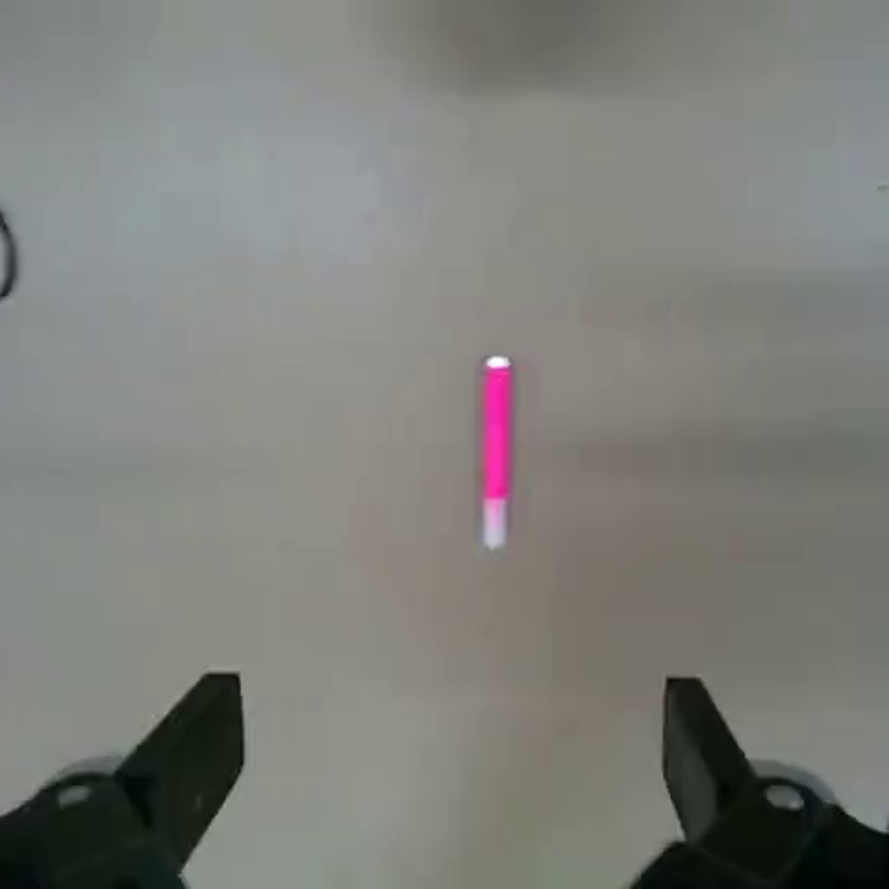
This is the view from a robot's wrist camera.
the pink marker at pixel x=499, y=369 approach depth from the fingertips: 32.8 centimetres
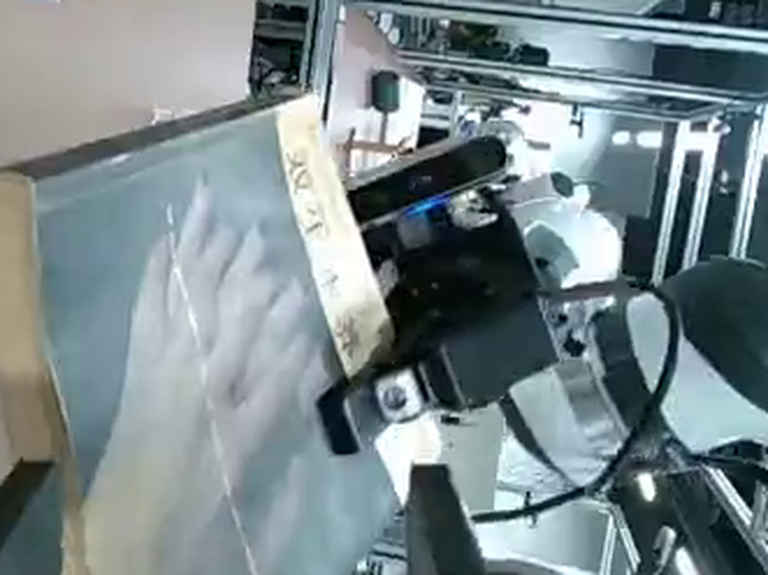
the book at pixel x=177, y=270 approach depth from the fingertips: 6.8 centimetres
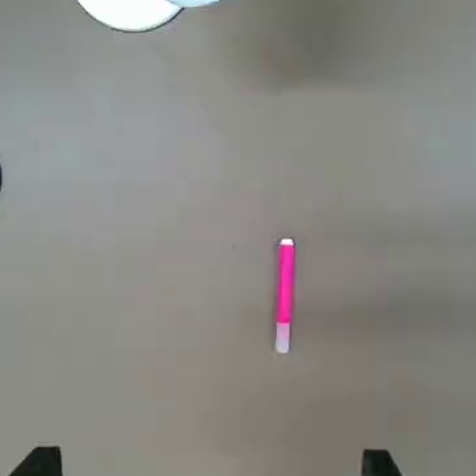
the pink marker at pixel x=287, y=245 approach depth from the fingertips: 42.6 centimetres
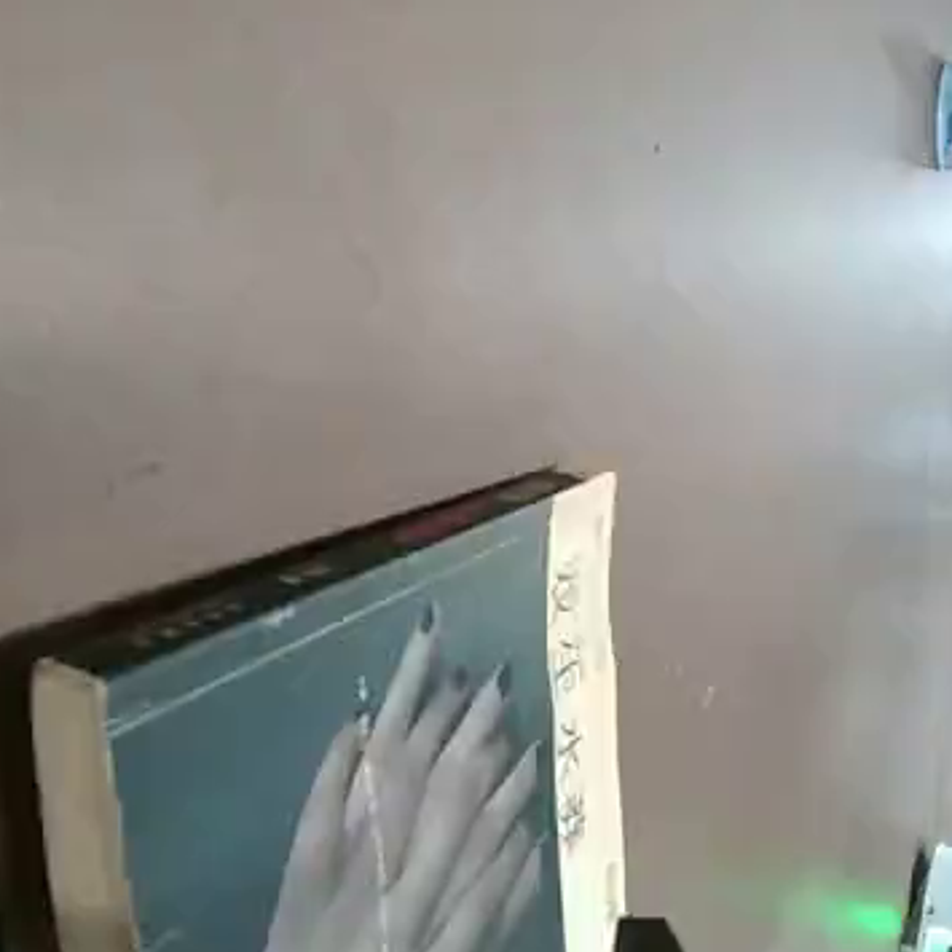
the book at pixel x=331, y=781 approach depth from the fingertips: 3.0 centimetres
